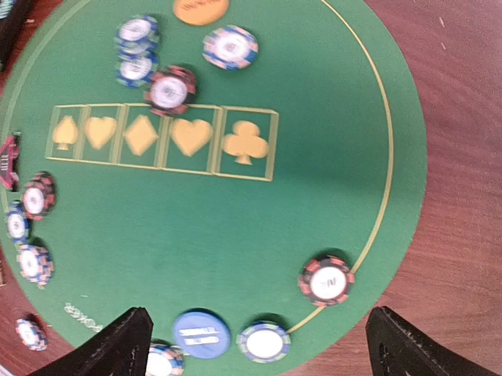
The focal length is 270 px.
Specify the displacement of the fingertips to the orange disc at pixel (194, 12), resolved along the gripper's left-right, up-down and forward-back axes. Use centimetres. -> left 6.0 cm, up 15.3 cm and forward 19.4 cm
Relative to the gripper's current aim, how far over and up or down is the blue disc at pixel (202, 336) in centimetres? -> left 4.6 cm and down 10.9 cm
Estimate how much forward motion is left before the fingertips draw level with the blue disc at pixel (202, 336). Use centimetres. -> 6.8 cm
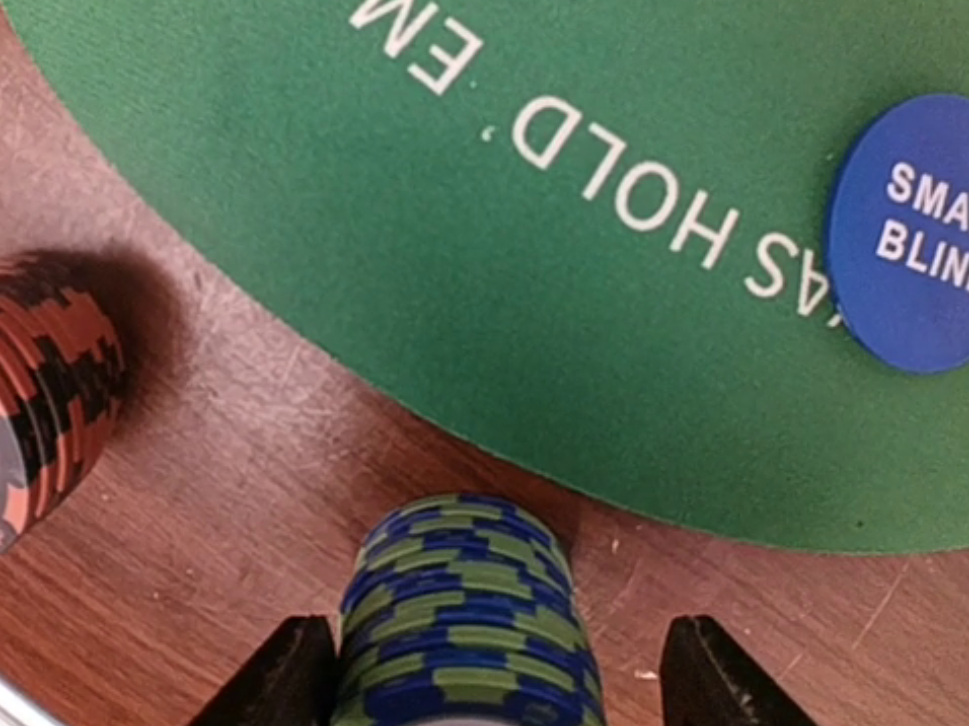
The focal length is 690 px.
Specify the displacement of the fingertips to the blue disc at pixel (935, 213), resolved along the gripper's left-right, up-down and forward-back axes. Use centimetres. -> right 7.4 cm, up 5.9 cm and forward 3.4 cm
